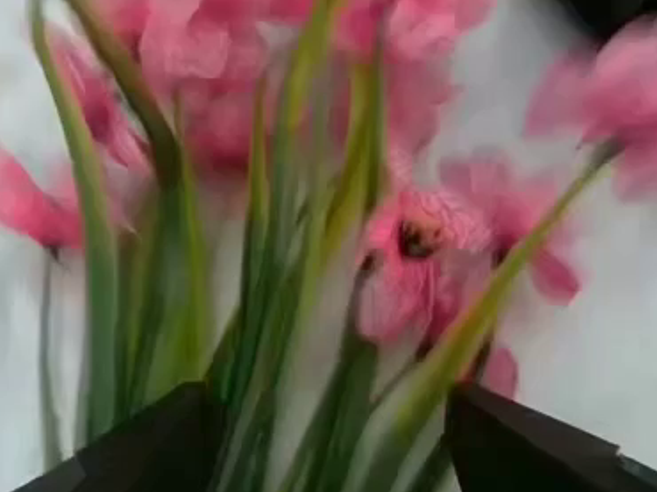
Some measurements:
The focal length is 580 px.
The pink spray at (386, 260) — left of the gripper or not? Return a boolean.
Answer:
False
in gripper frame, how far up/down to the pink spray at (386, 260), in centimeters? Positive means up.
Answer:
2.8
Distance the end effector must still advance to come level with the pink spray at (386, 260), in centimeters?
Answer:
1.3
